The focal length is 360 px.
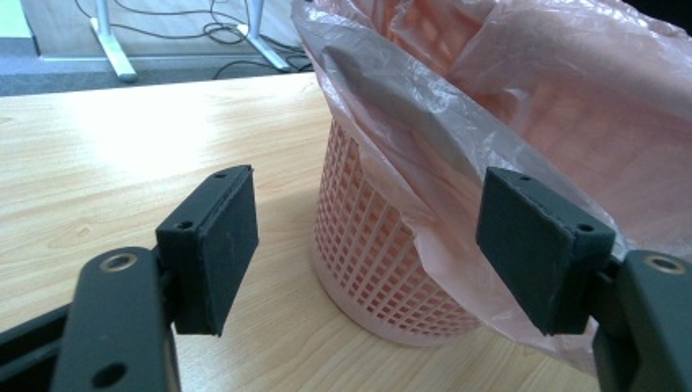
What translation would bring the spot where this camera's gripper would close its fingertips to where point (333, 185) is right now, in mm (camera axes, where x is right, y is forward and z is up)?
(-13, 140, 3)

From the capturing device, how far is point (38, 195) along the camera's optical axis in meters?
0.29

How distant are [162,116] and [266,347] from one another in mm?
296

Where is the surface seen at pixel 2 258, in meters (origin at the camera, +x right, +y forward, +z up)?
(-0.245, 0.251, -0.045)

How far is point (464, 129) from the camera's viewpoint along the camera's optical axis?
129 millimetres

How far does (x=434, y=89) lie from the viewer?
0.440 feet

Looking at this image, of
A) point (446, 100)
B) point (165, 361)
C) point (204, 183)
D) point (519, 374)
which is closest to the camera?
point (165, 361)

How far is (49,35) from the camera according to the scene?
4.887 feet

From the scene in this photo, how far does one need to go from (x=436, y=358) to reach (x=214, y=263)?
27.5 cm

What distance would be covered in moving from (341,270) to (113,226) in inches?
7.70

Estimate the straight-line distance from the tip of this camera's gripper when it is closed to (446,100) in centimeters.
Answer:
5.1

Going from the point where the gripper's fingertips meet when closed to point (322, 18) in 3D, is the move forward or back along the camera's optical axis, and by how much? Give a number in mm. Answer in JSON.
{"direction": "forward", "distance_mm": 51}

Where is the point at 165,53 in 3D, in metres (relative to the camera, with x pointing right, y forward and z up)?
(-0.864, 1.686, 0.685)

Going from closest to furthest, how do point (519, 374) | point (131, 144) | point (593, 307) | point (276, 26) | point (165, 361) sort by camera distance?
1. point (165, 361)
2. point (593, 307)
3. point (519, 374)
4. point (131, 144)
5. point (276, 26)

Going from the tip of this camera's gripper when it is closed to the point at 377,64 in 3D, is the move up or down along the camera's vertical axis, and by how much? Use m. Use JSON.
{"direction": "up", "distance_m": 0.048}

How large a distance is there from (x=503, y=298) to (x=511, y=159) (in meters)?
0.06

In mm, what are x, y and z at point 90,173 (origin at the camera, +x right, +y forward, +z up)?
(-235, 324, 20)

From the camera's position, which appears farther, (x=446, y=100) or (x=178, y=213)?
(x=446, y=100)

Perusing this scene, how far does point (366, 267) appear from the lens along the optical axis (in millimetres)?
247

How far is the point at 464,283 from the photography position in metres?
0.15

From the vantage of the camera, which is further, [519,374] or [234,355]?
[519,374]

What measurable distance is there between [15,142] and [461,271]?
1.315 feet

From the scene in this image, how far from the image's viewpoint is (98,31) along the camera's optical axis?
5.141ft

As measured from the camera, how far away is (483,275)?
14.4cm

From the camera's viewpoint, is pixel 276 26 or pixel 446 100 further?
pixel 276 26

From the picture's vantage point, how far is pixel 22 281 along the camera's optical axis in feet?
0.80

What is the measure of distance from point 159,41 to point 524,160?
2053mm
